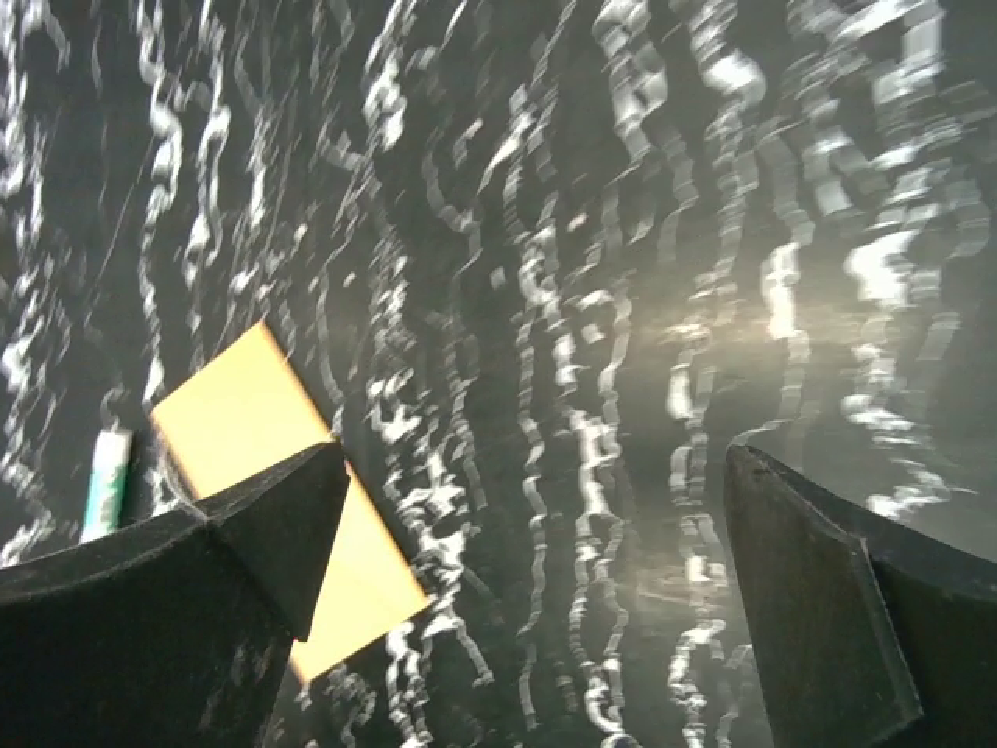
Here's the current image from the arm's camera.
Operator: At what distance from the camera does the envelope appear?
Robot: 46.2 cm.
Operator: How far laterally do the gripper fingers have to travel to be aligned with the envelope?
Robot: Left: 21.6 cm.
